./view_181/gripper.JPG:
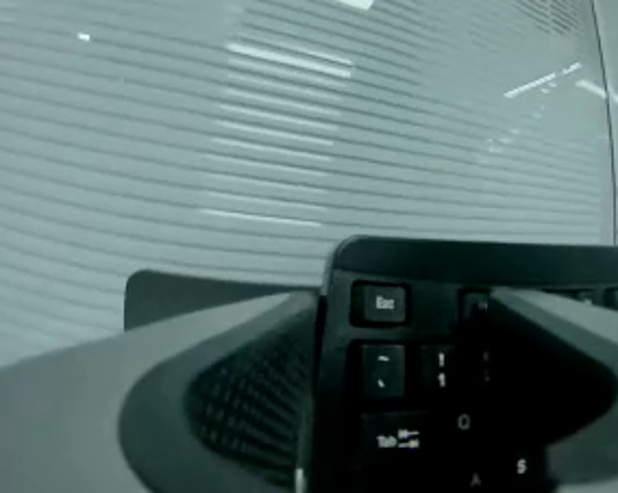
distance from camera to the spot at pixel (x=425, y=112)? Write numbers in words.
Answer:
Forty-five centimetres.
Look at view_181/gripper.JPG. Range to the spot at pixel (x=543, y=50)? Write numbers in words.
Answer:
Forty-eight centimetres.
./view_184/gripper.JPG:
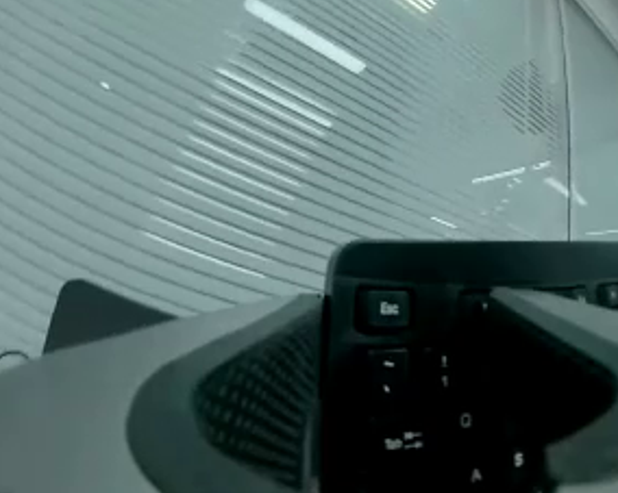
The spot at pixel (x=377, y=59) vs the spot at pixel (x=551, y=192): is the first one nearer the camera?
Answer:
Yep.
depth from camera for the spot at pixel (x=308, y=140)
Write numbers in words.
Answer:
Forty-seven centimetres.
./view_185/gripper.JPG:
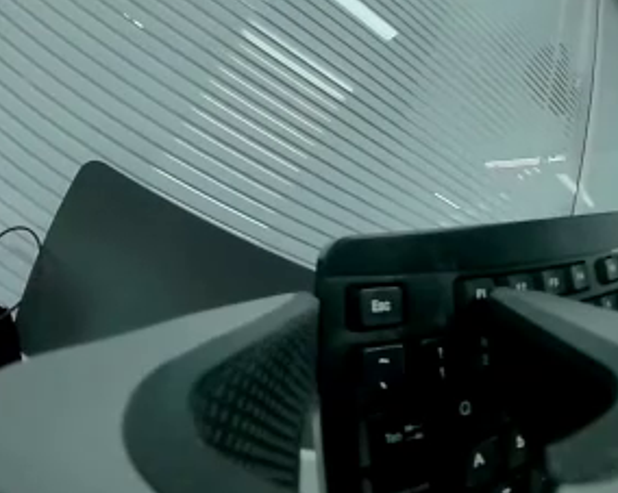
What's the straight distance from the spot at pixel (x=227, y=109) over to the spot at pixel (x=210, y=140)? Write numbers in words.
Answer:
Five centimetres.
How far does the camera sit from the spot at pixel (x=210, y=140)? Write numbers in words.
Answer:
Forty-two centimetres.
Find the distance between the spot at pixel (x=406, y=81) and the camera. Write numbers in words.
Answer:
Forty-nine centimetres.
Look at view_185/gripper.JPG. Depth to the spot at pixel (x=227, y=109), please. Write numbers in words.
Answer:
Forty-two centimetres.
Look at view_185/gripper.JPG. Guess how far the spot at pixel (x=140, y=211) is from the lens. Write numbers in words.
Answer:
Thirty-seven centimetres.
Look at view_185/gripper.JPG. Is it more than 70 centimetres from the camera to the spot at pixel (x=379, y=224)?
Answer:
Nope.
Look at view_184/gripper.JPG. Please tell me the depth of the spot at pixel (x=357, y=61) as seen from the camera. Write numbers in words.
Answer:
Forty-nine centimetres.
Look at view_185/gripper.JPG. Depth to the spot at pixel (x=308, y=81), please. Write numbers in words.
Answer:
Forty-four centimetres.
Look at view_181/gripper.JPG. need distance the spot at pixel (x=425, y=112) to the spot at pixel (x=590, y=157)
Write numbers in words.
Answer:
Forty-three centimetres.
